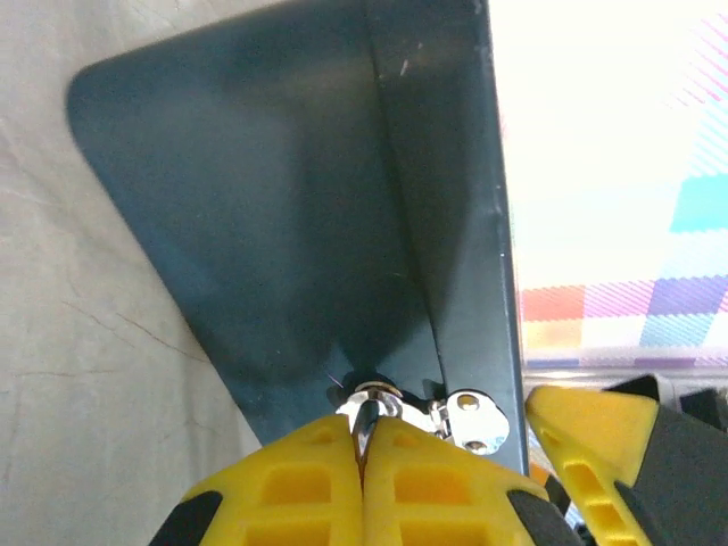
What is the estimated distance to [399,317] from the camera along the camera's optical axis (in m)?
0.092

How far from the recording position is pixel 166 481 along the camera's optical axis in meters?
0.098

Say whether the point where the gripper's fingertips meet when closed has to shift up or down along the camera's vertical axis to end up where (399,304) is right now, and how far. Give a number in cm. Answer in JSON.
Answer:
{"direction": "up", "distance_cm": 2.9}

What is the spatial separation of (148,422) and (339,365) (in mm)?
43

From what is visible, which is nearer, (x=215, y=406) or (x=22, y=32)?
(x=22, y=32)

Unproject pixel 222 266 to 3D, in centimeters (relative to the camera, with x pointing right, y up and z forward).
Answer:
(-2.9, 0.2, 9.4)

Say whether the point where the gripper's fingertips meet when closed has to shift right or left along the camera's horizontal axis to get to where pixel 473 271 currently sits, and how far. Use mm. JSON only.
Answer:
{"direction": "right", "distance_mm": 21}

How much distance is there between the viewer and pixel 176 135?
7.9cm

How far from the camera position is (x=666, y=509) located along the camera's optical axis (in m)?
0.127

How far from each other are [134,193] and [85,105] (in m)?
0.017

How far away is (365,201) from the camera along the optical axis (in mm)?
79

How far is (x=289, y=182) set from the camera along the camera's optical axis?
0.080 metres

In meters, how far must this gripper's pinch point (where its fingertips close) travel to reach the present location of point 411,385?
0.018

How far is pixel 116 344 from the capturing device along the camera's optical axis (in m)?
0.089

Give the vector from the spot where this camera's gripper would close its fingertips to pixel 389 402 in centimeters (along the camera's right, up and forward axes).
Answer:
(0.7, 0.6, 1.0)

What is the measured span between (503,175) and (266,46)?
43mm

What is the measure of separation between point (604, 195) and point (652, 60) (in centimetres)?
15.5

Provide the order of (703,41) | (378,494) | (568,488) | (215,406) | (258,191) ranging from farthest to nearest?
(703,41), (568,488), (215,406), (258,191), (378,494)

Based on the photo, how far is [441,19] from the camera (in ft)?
0.202

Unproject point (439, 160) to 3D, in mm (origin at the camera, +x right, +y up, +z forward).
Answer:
(13, 18, 72)

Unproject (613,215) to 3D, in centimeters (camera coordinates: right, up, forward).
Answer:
(30.6, 7.0, 52.9)

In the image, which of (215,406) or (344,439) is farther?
(215,406)

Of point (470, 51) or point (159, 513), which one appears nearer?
point (470, 51)

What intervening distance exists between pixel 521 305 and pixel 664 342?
0.819 feet

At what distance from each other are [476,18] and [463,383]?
7.1 centimetres

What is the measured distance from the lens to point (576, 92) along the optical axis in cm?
42.1

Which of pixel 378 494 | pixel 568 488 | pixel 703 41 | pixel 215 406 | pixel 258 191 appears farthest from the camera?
pixel 703 41
